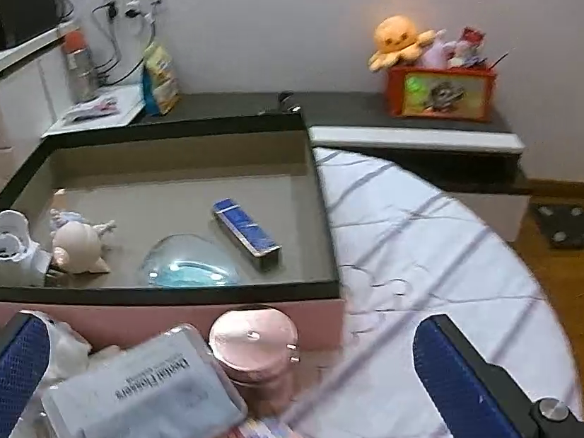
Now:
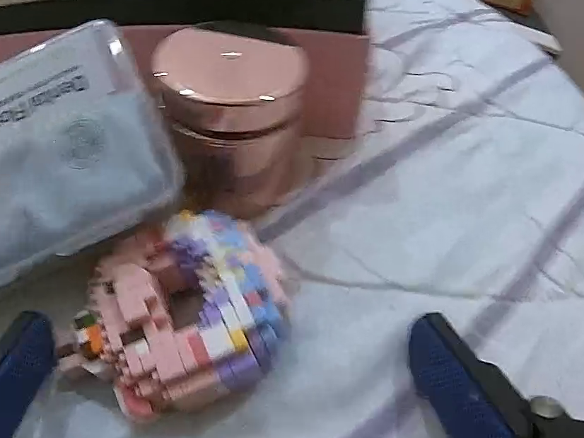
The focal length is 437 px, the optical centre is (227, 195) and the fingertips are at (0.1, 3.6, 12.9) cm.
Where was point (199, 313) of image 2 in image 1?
out of view
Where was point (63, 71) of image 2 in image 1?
[172, 356]
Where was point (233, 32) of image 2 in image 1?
[257, 313]
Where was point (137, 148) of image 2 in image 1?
[221, 396]
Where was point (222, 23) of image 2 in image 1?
[249, 306]
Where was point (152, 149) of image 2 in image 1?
[228, 395]
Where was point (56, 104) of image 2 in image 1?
[173, 375]
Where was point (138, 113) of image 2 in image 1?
[217, 377]
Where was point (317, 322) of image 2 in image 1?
out of view
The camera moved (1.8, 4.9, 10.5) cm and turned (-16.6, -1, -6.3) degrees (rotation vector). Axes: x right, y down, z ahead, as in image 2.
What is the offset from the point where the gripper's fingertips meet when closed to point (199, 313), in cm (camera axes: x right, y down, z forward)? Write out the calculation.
Match in image 1: out of view, so can't triangulate
Estimated depth ≈ 11.1 cm
Right of the camera = (x − centre x) × depth / focal length = (199 − 227) × 11.1 / 437 = -0.7 cm
Down from the camera = (y − centre y) × depth / focal length = (313 − 195) × 11.1 / 437 = 3.0 cm
Offset = (right, down, depth) − fingertips = (-0.7, 3.0, 11.1) − (0.1, 3.6, 12.9) = (-0.8, -0.6, -1.8) cm
Would closing now pinch that exact spot? maybe
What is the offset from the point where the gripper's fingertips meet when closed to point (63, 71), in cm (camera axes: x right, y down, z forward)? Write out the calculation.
Match in image 1: (172, 356)
Lens distortion: too large to triangulate
Estimated depth ≈ 11.2 cm
Right of the camera ≈ -4.6 cm
Down from the camera ≈ -3.5 cm
Offset = (right, down, depth) − fingertips = (-4.6, -3.5, 11.2) − (0.1, 3.6, 12.9) = (-4.7, -7.1, -1.7) cm
Would closing now pinch that exact spot? no
